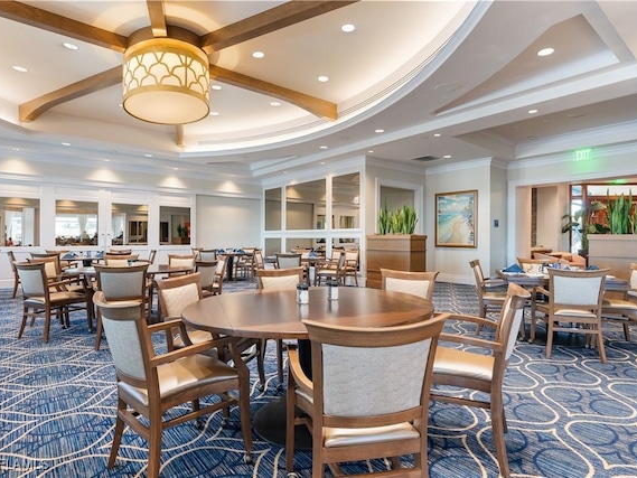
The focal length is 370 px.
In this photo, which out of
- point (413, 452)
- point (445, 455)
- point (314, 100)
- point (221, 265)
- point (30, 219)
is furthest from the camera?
point (30, 219)

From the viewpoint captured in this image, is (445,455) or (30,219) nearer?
(445,455)

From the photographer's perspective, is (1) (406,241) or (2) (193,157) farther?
(2) (193,157)

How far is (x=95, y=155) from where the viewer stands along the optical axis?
909 cm

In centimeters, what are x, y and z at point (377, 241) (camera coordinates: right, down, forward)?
(126, 5, 774)

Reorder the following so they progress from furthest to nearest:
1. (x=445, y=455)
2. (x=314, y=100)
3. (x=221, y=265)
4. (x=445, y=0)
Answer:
(x=314, y=100) → (x=221, y=265) → (x=445, y=0) → (x=445, y=455)

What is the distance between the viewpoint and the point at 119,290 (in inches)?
156

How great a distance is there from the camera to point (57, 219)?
9103mm

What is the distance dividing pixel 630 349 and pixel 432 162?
6.37m

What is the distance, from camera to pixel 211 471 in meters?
1.90

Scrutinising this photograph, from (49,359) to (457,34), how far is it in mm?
5086

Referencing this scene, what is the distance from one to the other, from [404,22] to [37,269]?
16.3 ft

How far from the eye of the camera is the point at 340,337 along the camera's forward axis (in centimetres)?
125

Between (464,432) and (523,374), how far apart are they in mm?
1267

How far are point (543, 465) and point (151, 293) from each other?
437 cm

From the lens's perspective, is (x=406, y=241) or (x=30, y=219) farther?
(x=30, y=219)

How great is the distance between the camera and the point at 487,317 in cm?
535

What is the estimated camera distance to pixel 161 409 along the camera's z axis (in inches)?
68.0

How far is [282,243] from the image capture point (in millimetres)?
11394

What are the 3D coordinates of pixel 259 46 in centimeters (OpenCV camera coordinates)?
(-75, -247, 475)

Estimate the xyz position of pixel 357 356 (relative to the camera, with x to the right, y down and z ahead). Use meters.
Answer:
(0.14, 0.41, 1.28)

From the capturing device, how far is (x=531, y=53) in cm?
446

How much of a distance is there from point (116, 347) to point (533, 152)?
9.31 metres
